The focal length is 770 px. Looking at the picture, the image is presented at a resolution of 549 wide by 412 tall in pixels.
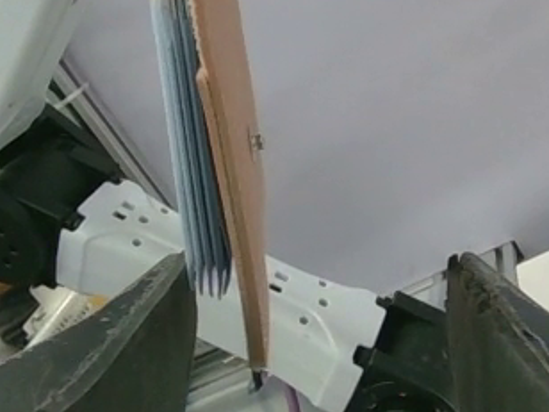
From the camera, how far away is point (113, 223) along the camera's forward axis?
466 mm

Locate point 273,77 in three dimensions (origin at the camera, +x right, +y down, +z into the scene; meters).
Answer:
(0.001, -0.122, 0.732)

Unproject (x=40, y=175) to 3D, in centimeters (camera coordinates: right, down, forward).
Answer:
(-13.9, -1.9, 47.1)

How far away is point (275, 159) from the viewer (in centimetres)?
77.3

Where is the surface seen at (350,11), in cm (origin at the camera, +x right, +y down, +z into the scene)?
(6.9, -17.5, 68.6)

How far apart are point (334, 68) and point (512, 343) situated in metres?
0.64

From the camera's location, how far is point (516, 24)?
25.97 inches

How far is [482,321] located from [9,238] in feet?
1.28

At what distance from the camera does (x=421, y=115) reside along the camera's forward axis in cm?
71.8

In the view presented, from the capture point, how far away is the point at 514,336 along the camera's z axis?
99 millimetres

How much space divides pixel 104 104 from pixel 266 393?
33.6 cm

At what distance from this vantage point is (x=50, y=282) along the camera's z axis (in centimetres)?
47.5

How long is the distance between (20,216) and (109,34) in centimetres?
34.1

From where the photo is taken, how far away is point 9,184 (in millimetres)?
458

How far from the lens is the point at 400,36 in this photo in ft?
2.25

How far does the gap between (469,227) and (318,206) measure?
0.15 meters

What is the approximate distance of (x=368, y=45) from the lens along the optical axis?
698 mm
